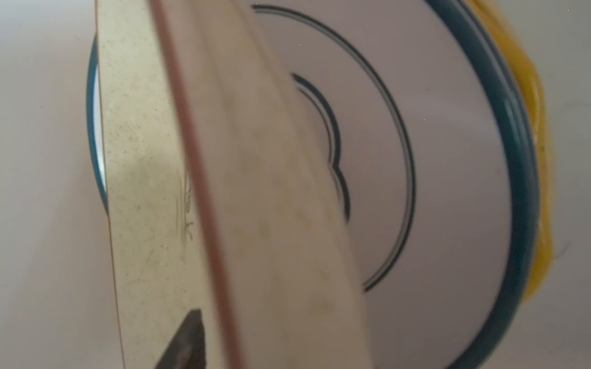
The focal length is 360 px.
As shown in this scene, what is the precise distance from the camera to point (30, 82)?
6.10 inches

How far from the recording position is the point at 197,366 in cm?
9.2

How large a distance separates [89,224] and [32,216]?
1.14 inches

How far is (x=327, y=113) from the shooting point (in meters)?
0.12

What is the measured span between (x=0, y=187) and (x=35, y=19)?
0.246ft

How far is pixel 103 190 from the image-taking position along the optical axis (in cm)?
17.7

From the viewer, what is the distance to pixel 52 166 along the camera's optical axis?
0.17m

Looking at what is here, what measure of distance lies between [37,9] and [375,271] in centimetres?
17.6

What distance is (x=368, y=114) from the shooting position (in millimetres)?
113

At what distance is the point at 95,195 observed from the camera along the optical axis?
0.631ft

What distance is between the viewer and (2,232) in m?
0.16

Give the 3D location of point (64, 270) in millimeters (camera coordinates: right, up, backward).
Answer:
(-120, -41, -183)

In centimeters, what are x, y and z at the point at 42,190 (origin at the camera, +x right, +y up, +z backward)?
(-12.7, -0.3, -17.0)

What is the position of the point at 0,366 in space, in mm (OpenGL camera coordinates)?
(-133, -75, -163)

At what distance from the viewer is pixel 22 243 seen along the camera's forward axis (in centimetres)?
16.6
